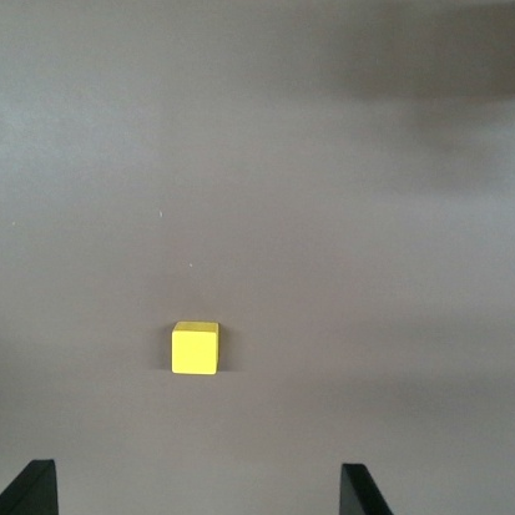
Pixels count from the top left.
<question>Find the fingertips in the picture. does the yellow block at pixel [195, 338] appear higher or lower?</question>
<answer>higher</answer>
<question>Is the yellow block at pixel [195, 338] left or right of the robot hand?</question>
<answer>left</answer>
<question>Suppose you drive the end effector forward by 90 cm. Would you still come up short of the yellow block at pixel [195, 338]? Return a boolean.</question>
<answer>false</answer>
